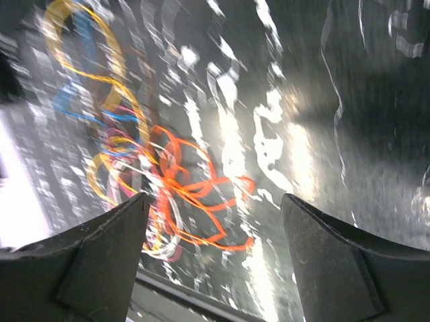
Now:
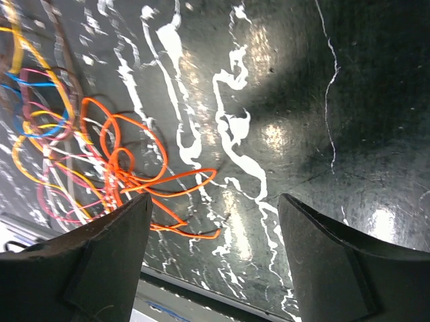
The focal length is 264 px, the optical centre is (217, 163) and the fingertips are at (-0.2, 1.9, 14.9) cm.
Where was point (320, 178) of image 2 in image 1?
[334, 188]
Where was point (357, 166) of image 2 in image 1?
[361, 177]
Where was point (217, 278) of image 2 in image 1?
[244, 294]
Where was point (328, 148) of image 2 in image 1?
[339, 164]
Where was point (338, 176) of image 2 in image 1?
[347, 186]
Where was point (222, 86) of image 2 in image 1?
[263, 120]
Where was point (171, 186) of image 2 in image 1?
[214, 199]
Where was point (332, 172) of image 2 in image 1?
[343, 183]
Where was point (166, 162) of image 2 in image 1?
[213, 177]
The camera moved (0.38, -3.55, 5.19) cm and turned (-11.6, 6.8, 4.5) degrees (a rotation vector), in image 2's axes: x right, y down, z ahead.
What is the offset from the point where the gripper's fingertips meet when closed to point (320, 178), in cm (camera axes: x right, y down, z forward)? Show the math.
Same point in image 1: (334, 188)
Lens distortion: small
Corrected for the turn = (334, 188) rotated by (11.6, -6.8, -4.5) degrees = (298, 127)
Shift in y = 127 - 178 = -51 px
Pixels from centre = 127 - 163 = -36 px
Depth = (focal length × move down - pixels from centre × move ahead) / shift = (264 × (-3.55) - (-36) × 5.19) / (-51) = (-937.2 - (-186.84)) / (-51) = -750.36 / (-51) = 14.7 cm
Right of the camera = (x - centre x) × depth / focal length = (320 - 217) × 14.7 / 264 = 5.7 cm
Down from the camera = (y - centre y) × depth / focal length = (178 - 163) × 14.7 / 264 = 0.8 cm
Offset = (right, down, depth) - fingertips = (5.7, 0.8, 14.7) - (-0.2, 1.9, 14.9) = (5.9, -1.1, -0.2) cm
Is that point where the fingertips would close? no
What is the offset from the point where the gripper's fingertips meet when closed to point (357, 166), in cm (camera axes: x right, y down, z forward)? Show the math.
Same point in image 1: (361, 177)
Lens distortion: small
Corrected for the turn = (361, 177) rotated by (11.6, -6.8, -4.5) degrees = (323, 114)
Shift in y = 114 - 166 = -52 px
Pixels from centre = 114 - 163 = -49 px
Depth = (focal length × move down - pixels from centre × move ahead) / shift = (264 × (-3.55) - (-49) × 5.19) / (-52) = (-937.2 - (-254.31)) / (-52) = -682.89 / (-52) = 13.1 cm
Right of the camera = (x - centre x) × depth / focal length = (357 - 217) × 13.1 / 264 = 6.9 cm
Down from the camera = (y - centre y) × depth / focal length = (166 - 163) × 13.1 / 264 = 0.1 cm
Offset = (right, down, depth) - fingertips = (6.9, 0.1, 13.1) - (-0.2, 1.9, 14.9) = (7.1, -1.8, -1.8) cm
Is that point where the fingertips would close? no
